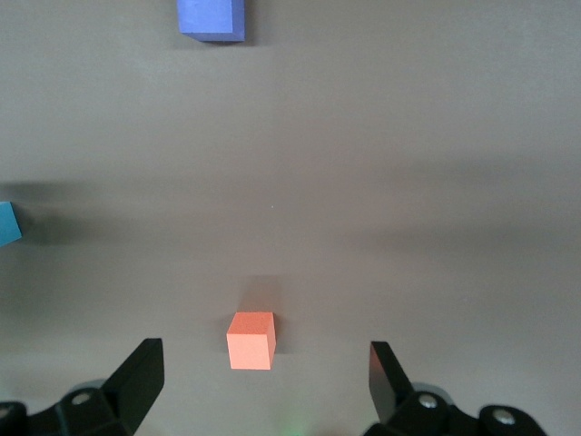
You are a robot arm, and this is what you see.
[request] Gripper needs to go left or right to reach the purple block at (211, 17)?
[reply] Left.
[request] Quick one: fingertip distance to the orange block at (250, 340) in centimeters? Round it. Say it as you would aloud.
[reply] Thirty-seven centimetres.
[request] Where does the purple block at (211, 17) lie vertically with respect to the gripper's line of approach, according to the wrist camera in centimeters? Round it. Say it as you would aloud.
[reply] Twenty-five centimetres up.
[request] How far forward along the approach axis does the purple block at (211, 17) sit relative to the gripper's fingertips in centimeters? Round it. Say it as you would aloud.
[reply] Twenty-four centimetres.
